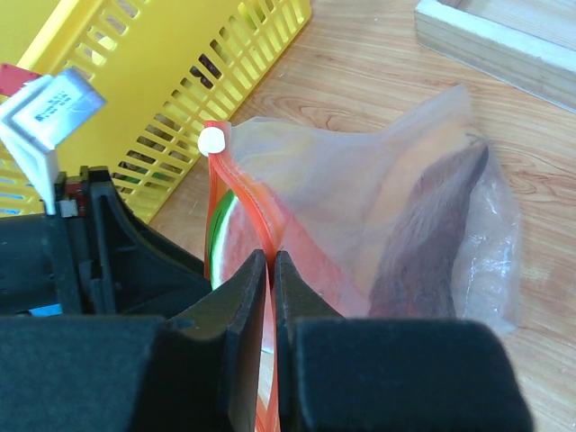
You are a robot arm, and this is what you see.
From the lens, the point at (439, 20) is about 12.6 inches away.
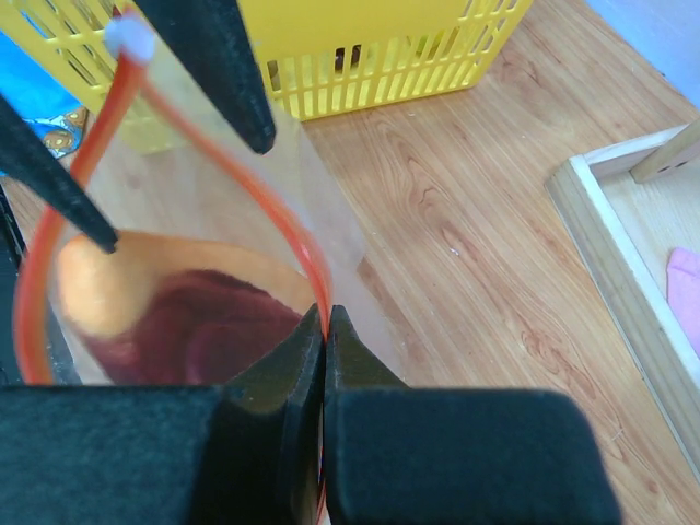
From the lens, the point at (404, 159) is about 17.8 inches away.
